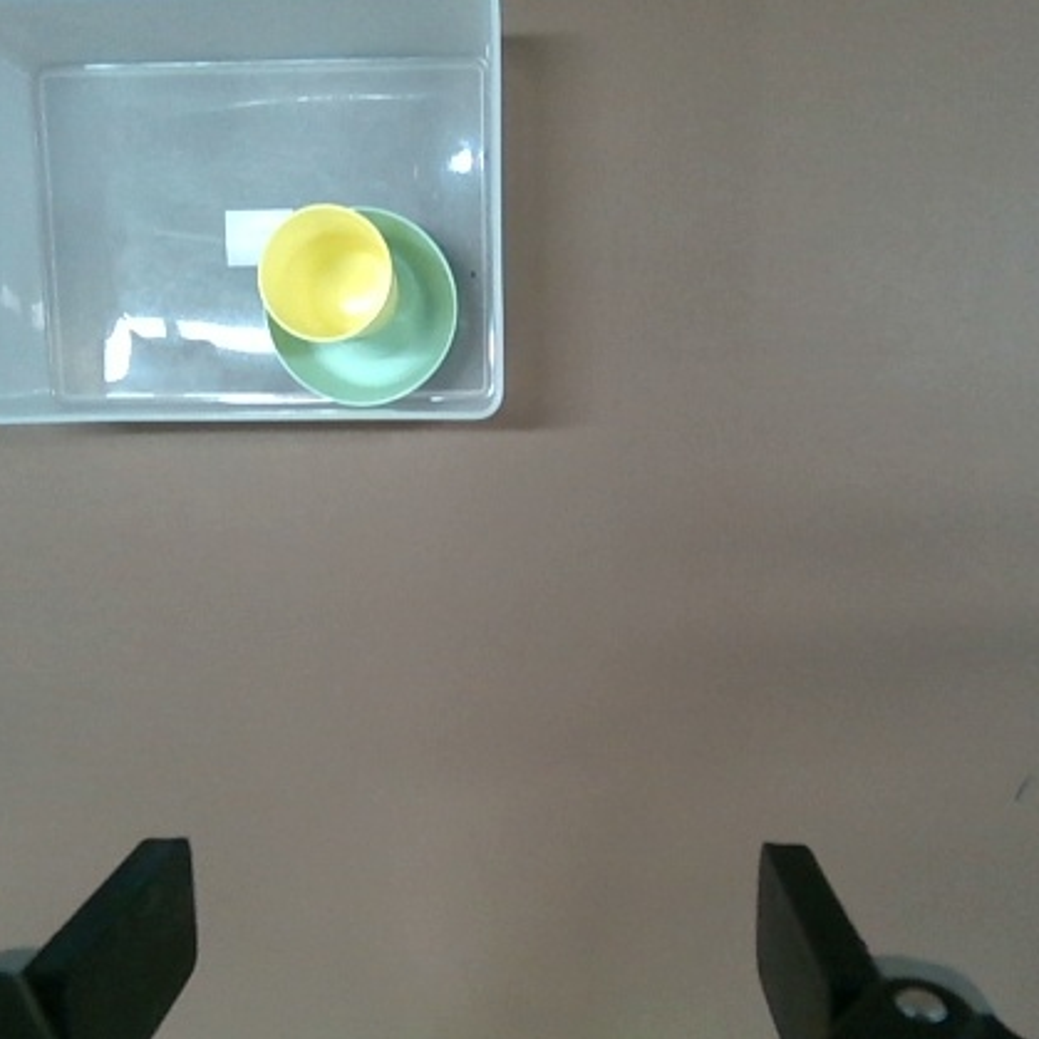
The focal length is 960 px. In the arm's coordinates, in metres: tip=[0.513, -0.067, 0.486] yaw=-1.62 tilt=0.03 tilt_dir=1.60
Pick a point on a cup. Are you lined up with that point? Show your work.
Cup: pixel (326, 271)
Going straight down, the gripper lands at: (540, 566)
Offset right in the picture ≈ -0.112 m
Offset up in the picture ≈ 0.180 m
Picture right, in the arm's axes = (cos(yaw), sin(yaw)) = (cos(-1.62), sin(-1.62)) = (-0.049, -0.999)
Picture up, in the arm's axes = (-sin(yaw), cos(yaw)) = (0.999, -0.049)
Move = offset right × picture right + offset up × picture up = -0.112 × (-0.049, -0.999) + 0.180 × (0.999, -0.049) = (0.185, 0.103) m
Goal = tip + move = (0.513, -0.067) + (0.185, 0.103) = (0.698, 0.036) m
Distance to move = √(0.185² + 0.103²) = 0.212 m
Lined up (within 0.02 m)? 0.212 ≥ 0.02, so no
